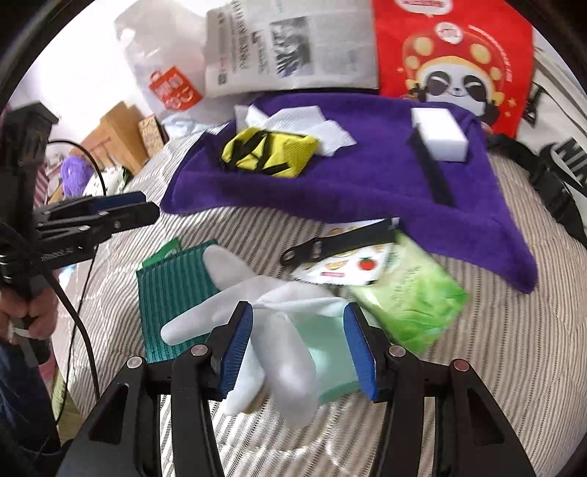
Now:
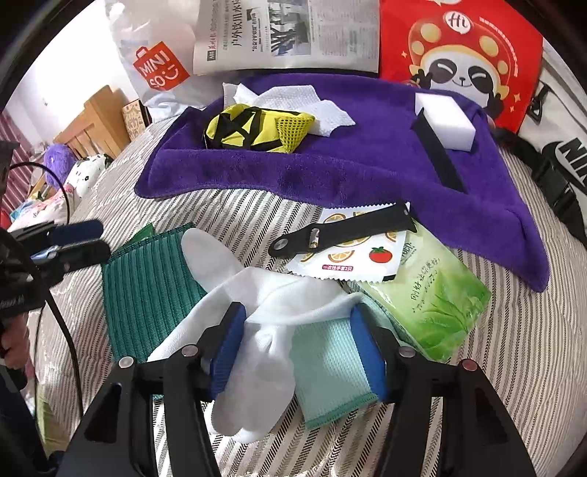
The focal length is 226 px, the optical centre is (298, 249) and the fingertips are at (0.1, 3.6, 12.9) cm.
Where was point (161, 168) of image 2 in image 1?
[183, 188]
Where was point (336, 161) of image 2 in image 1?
[336, 185]
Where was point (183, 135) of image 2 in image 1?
[202, 158]
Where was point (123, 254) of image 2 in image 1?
[153, 265]
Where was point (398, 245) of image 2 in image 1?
[384, 255]
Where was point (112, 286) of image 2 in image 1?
[146, 291]
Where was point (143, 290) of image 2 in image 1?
[173, 295]
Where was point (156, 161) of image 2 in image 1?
[179, 181]
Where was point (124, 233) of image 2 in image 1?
[151, 247]
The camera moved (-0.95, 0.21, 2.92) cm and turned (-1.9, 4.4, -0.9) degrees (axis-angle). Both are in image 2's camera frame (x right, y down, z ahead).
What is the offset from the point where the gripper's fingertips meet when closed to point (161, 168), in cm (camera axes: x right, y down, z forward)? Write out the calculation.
In image 1: (183, 188)
Lens distortion: too large to triangulate
Depth by eye ≈ 18.5 cm
Right of the camera ≈ -13.7 cm
Down from the camera ≈ -8.1 cm
From the fingertips = (right, down, depth) - fingertips = (-13.7, -8.1, 18.5) - (0.1, 3.6, 12.9) = (-13.8, -11.7, 5.6) cm
Is that point where the fingertips would close? no
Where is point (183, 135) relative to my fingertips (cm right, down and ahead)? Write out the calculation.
In image 1: (202, 158)
Lens distortion: too large to triangulate
Depth by eye ≈ 20.0 cm
Right of the camera ≈ -12.5 cm
Down from the camera ≈ -12.5 cm
From the fingertips = (right, down, depth) - fingertips = (-12.5, -12.5, 20.0) - (0.1, 3.6, 12.9) = (-12.6, -16.1, 7.1) cm
Is that point where the fingertips would close? no
